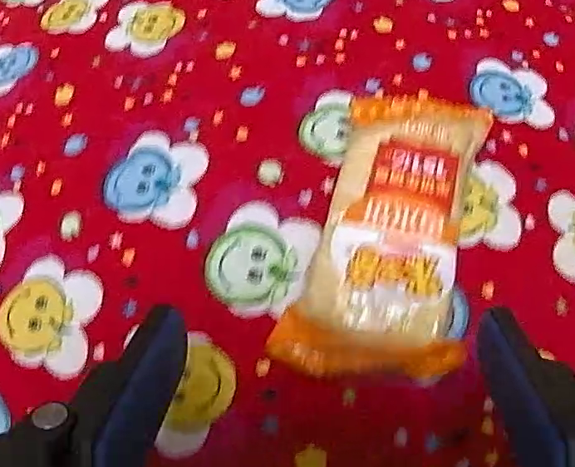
What's the camera's distance to the spot at pixel (536, 447)?
(A) 3.8 cm
(B) 15.2 cm
(C) 7.6 cm
(C)
Length of the straight line joining the spot at pixel (562, 408) and the spot at pixel (386, 413)?
(A) 6.4 cm
(B) 10.4 cm
(A)
Who's farther from the camera here, the spot at pixel (562, 408) or the spot at pixel (198, 218)?
(A) the spot at pixel (198, 218)
(B) the spot at pixel (562, 408)
(A)
Estimate the distance between the camera and the spot at pixel (274, 399).
(A) 1.6 cm
(B) 6.7 cm
(C) 13.7 cm
(D) 3.3 cm
(C)
Compared with the spot at pixel (105, 268), is the spot at pixel (386, 413) closer to the camera?
(A) No
(B) Yes
(B)
Give me the range from the camera to the spot at pixel (170, 128).
(A) 18.6 cm
(B) 13.1 cm
(A)
how far is the spot at pixel (198, 218) from the spot at pixel (170, 128) in real life
(A) 4.2 cm
(B) 7.7 cm
(A)
